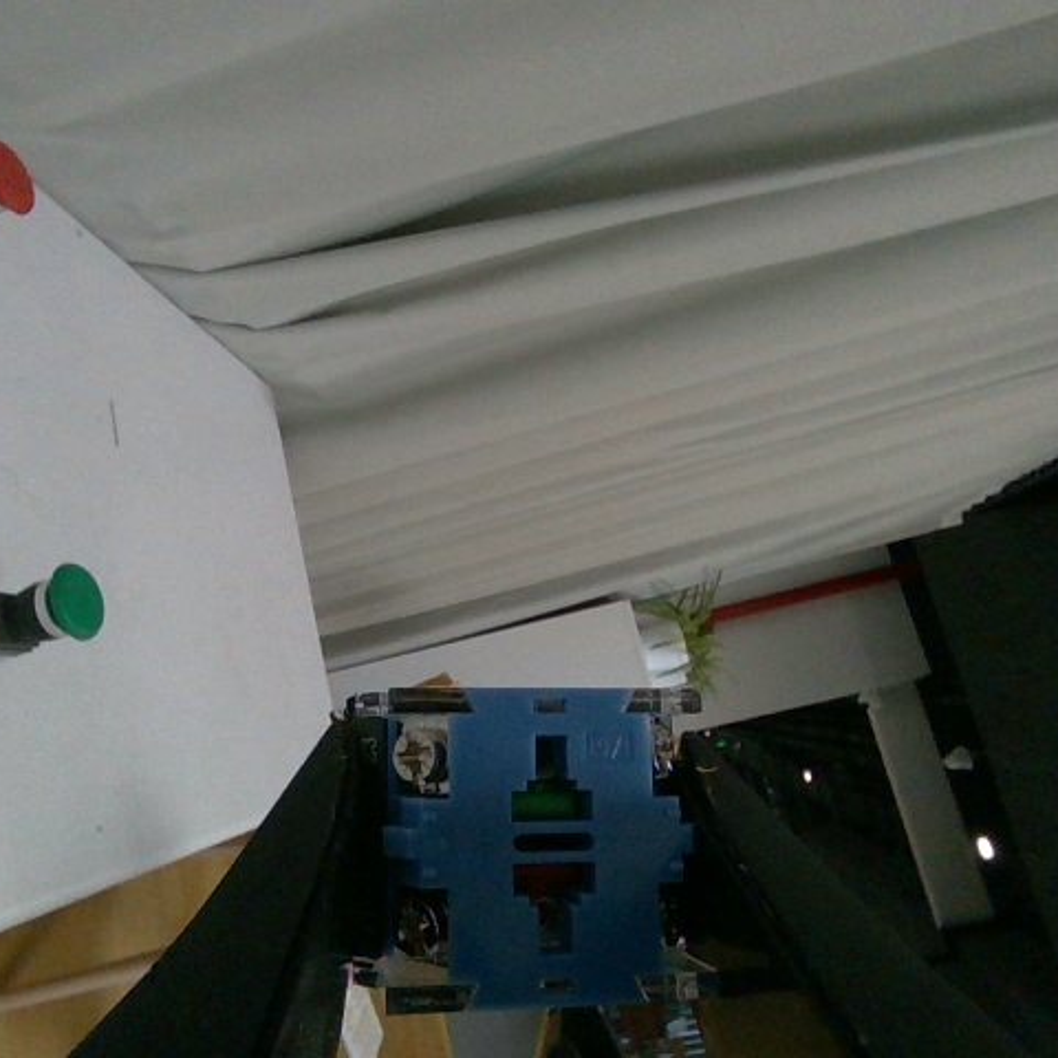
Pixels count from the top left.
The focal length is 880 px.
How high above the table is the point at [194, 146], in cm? 12.6 centimeters
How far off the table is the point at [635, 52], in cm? 42.3 centimeters
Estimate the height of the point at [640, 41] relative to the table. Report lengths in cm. 42.6 centimeters
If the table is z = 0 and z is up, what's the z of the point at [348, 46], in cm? 25.0 centimeters
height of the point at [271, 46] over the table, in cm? 20.8 centimeters
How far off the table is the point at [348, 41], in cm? 25.1 centimeters
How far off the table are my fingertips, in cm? 29.7 centimeters
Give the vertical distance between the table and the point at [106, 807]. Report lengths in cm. 0.0 centimeters
